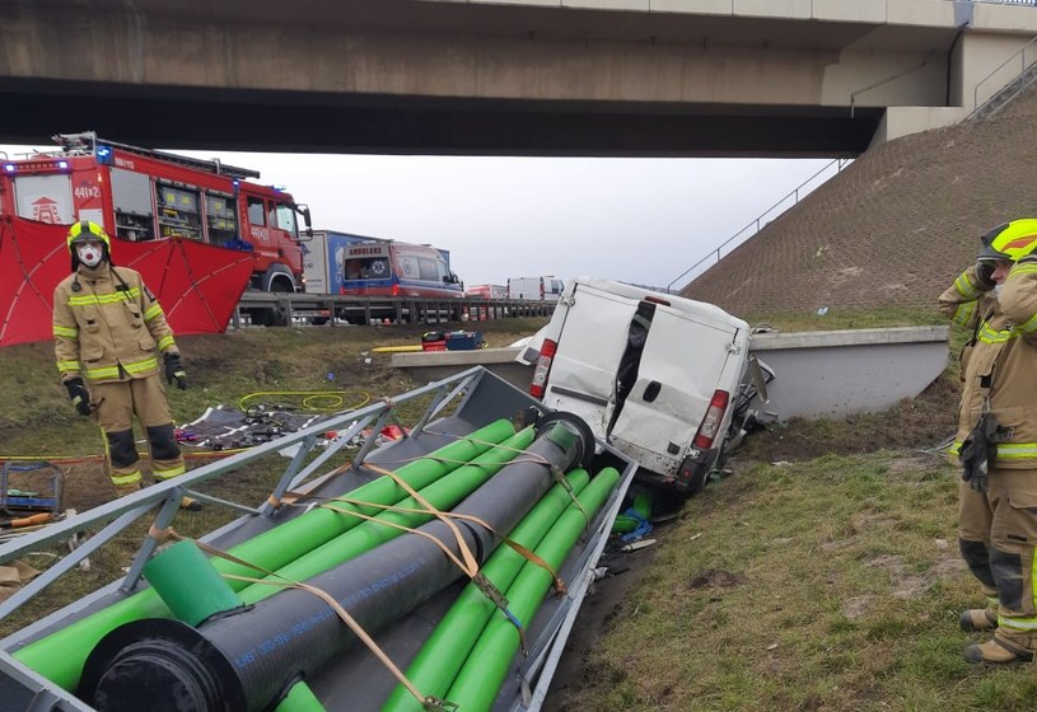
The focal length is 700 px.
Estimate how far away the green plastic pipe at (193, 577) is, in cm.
203.1
